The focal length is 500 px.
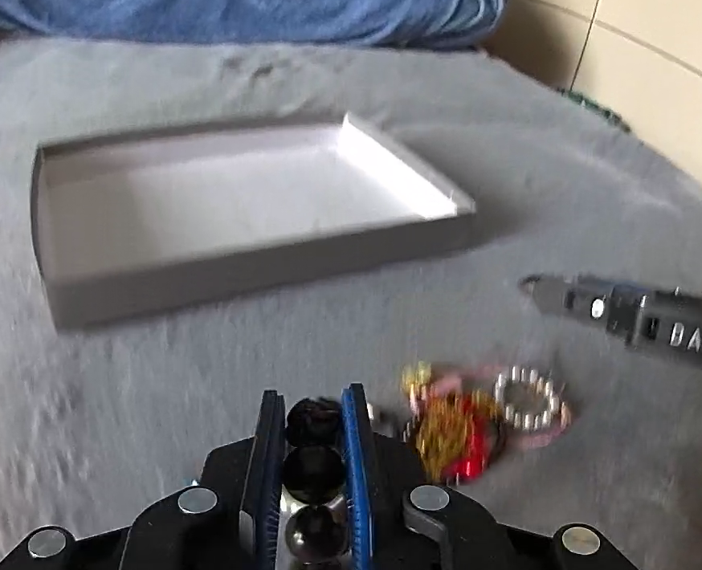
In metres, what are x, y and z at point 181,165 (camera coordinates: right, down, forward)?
(-0.143, -0.102, 0.395)

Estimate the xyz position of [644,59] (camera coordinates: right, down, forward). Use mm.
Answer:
(899, -675, 1191)

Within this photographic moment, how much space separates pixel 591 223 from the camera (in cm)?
46.6

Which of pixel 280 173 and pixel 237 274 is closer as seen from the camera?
pixel 237 274

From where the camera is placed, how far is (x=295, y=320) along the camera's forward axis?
10.94 inches

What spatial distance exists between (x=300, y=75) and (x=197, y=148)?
34.2cm

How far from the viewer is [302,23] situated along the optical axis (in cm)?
91.1

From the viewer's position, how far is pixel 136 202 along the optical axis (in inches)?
13.40

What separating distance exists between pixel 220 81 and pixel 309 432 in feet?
1.94

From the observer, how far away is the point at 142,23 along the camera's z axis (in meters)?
0.80

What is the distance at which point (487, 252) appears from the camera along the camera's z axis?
37.8cm

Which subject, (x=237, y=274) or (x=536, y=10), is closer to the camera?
(x=237, y=274)

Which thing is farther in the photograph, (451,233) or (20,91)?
(20,91)

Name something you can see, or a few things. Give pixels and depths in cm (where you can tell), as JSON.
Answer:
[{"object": "grey shallow tray", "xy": [59, 204], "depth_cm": 32.3}, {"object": "dark bead bracelet", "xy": [314, 473]}]

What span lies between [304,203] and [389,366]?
0.548ft

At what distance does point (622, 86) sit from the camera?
50.84 inches

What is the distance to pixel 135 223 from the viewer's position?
1.052 feet
